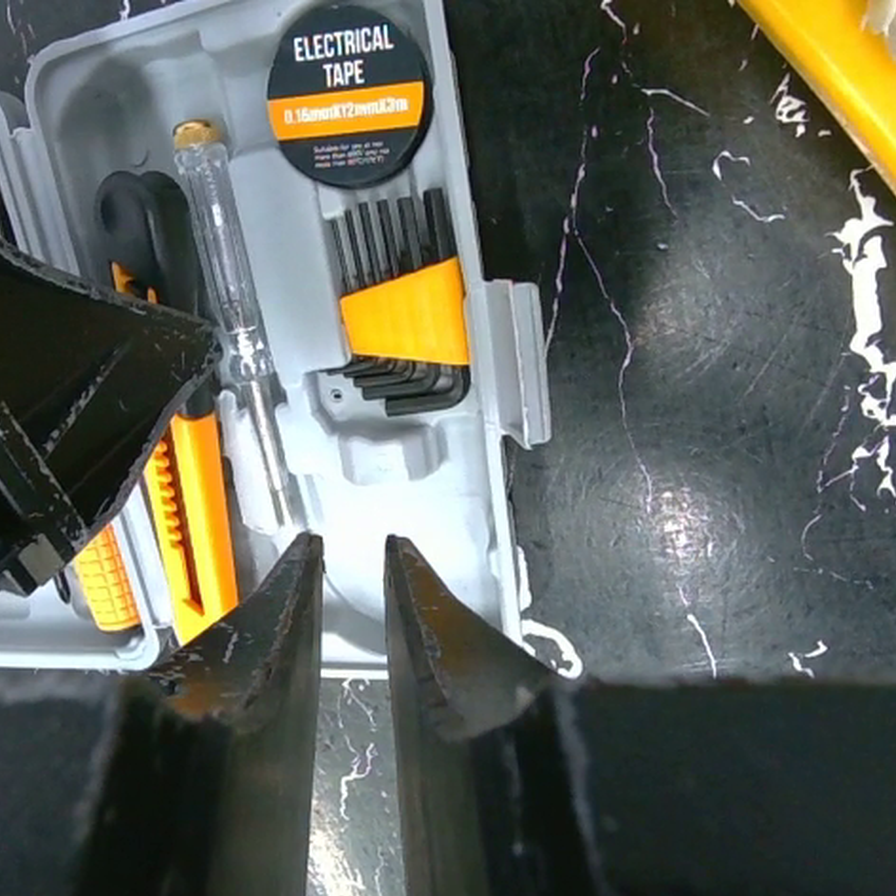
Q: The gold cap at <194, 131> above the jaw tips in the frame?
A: Yes.
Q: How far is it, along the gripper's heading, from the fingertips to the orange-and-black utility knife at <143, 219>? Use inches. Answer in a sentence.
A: The approach depth from the fingertips to the orange-and-black utility knife at <143, 219> is about 4.1 in.
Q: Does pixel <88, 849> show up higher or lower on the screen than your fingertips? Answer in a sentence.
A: In the picture, pixel <88, 849> appears lower than the fingertips.
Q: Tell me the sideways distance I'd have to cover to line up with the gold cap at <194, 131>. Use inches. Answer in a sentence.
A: The lateral move that lines the hand up with the gold cap at <194, 131> is 1.8 in left.
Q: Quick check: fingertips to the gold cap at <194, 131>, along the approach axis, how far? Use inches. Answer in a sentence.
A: The approach-axis offset between the TCP and the gold cap at <194, 131> is 4.7 in.
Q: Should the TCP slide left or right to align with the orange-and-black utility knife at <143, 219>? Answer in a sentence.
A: Relative to my fingers, the orange-and-black utility knife at <143, 219> is on my left.
